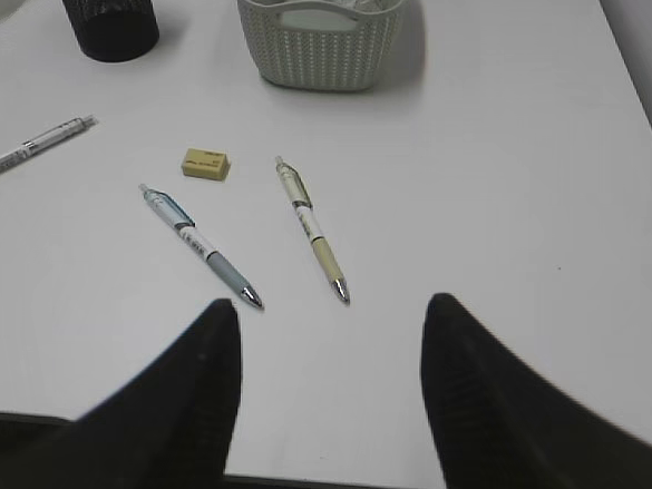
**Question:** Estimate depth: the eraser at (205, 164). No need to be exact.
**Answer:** About 0.44m.

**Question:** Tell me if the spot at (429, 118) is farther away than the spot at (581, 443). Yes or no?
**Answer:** Yes.

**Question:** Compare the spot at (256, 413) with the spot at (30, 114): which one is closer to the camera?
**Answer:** The spot at (256, 413).

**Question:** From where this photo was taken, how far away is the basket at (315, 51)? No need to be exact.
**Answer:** About 0.46m.

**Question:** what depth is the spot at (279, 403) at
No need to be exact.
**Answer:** About 0.34m.

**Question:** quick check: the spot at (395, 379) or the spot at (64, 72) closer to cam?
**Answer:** The spot at (395, 379).

